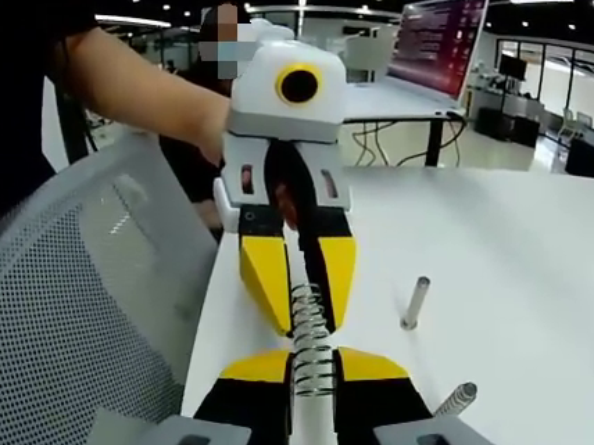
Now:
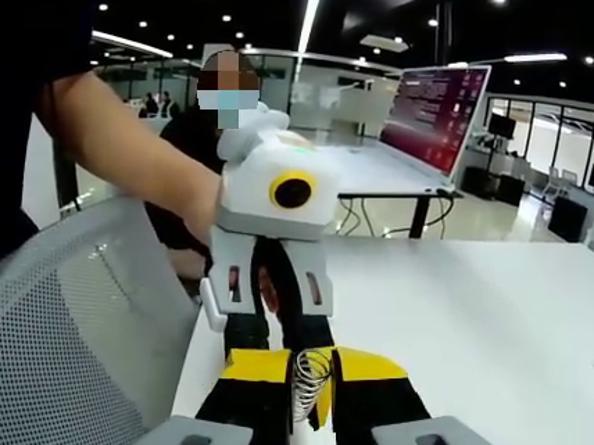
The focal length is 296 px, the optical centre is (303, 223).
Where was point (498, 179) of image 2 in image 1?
[513, 120]
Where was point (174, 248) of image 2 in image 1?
[198, 202]
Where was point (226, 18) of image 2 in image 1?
out of view
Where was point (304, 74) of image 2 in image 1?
[307, 26]
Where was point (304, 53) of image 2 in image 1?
[305, 6]
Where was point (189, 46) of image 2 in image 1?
[186, 13]
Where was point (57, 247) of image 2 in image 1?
[75, 186]
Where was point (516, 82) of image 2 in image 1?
[525, 24]
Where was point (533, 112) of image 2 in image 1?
[544, 55]
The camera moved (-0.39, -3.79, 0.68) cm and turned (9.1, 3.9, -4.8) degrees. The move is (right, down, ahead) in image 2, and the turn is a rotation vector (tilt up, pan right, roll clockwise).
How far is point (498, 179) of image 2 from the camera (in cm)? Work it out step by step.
In image 1: (513, 120)
Lens distortion: too large to triangulate
Depth ≈ 425.0 cm
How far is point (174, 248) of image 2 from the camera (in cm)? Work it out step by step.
In image 1: (198, 202)
Lens distortion: too large to triangulate
Depth ≈ 88.8 cm
